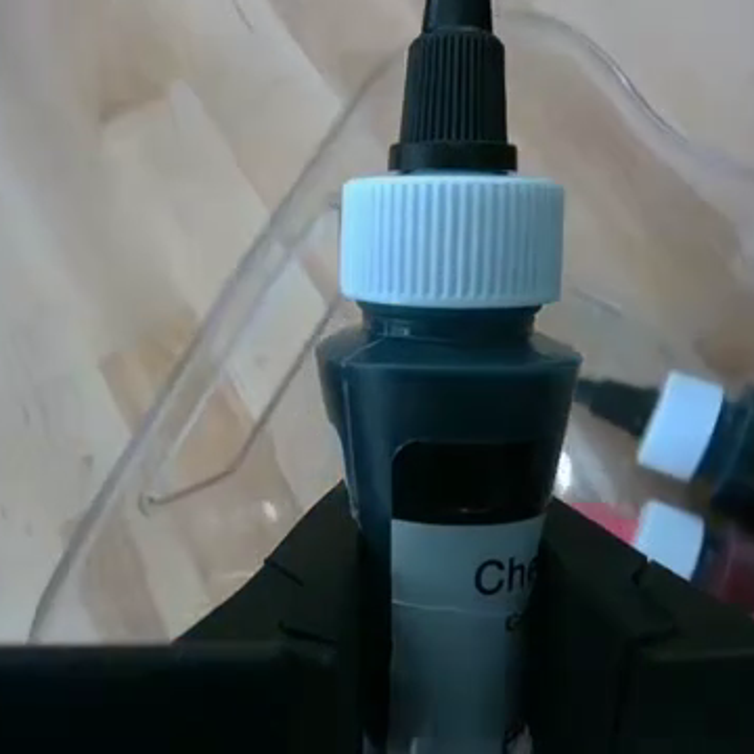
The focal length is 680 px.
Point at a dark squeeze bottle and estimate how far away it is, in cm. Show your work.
Position in the image: (447, 384)
Opposite edges: (324, 390), (576, 365)
Apparent span = sqrt((576 - 324)**2 + (390 - 365)**2) = 253 px
True span ~ 2.7 cm
Depth = focal length * true span / apparent span = 680 * 2.7 / 253 = 7.3 cm
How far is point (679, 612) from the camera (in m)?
0.064
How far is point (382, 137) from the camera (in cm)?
25.0
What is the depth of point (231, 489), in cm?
23.3
